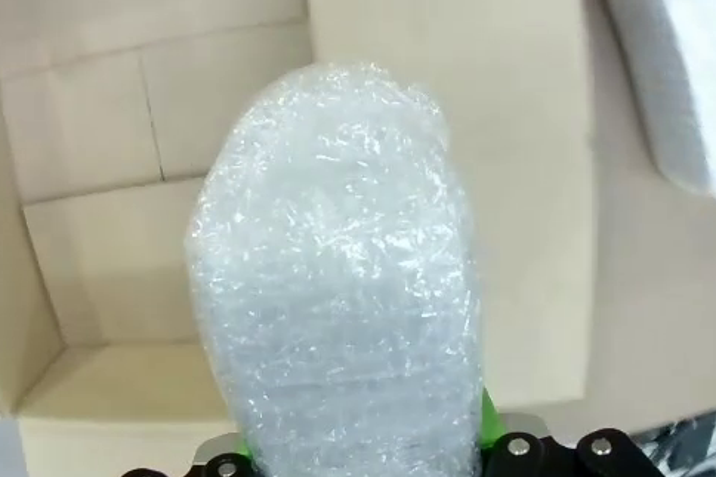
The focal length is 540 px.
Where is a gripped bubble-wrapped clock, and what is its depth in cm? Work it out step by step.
Location: (340, 308)
Endpoints: (200, 330), (479, 307)
Span in the image = sqrt((479 - 200)**2 + (330 - 307)**2) = 280 px
Real span ~ 5.3 cm
Distance = focal length * real span / span in the image = 540 * 5.3 / 280 = 10.2 cm
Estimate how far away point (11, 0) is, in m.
0.31
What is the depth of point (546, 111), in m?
0.22
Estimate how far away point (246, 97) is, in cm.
33.4
